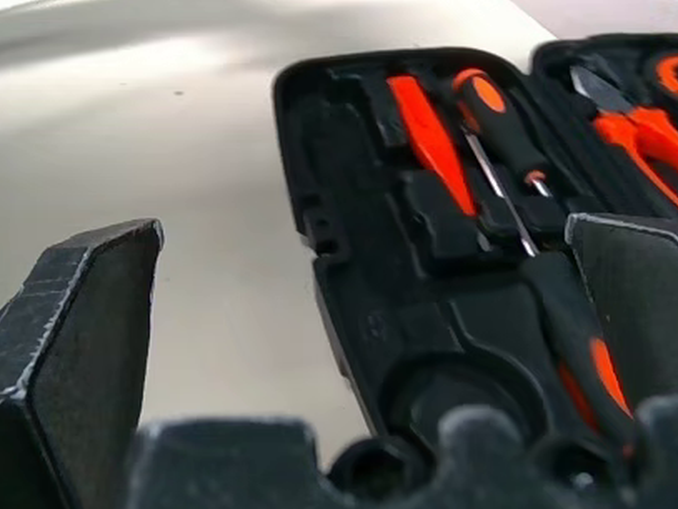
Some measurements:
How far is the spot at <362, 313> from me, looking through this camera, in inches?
10.3 in
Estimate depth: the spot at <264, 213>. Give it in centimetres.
31.8 cm
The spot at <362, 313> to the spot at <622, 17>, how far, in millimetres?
353 mm
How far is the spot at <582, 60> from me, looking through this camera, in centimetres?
37.8 cm
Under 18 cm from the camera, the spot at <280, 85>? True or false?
False
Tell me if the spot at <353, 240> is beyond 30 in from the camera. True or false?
False
